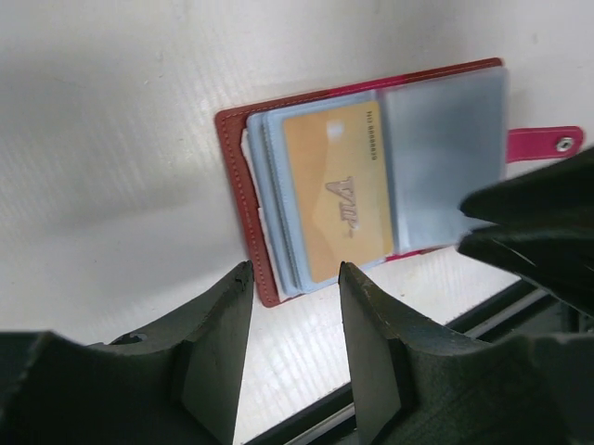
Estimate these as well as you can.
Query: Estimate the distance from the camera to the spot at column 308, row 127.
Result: 172 mm
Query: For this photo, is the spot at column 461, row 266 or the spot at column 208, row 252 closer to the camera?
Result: the spot at column 208, row 252
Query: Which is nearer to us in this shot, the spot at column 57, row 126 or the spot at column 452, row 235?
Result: the spot at column 57, row 126
